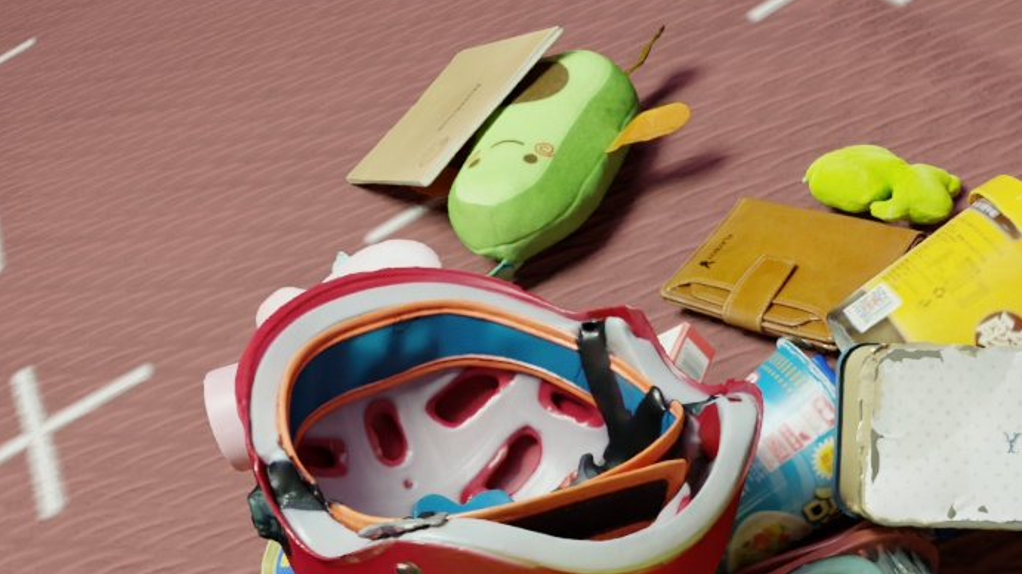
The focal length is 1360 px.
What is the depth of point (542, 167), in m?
0.916
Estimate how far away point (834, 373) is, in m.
0.723
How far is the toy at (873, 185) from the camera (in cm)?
85.3
